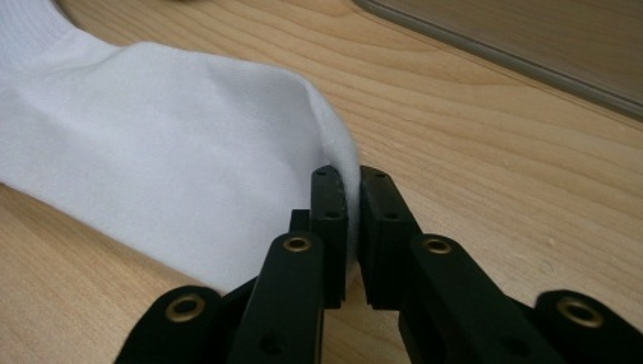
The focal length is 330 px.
- Range to the surface at column 161, row 200 in centimetres?
- 11.4 centimeters
- What's the length of the vector from the surface at column 161, row 200 to the surface at column 61, row 116 in centimetres?
- 6.9 centimeters
- Report the point-to-point distance between the surface at column 112, row 252 and the surface at column 163, row 249. Measure in centimetres.
- 2.6 centimeters
- Estimate how far the surface at column 407, row 75 lies from the surface at column 79, row 169 in the physical scene. Measure in centimetres.
- 14.4 centimeters
- Is the surface at column 61, row 116 in excess of 10 centimeters from the lens? (Y/N)
- Y
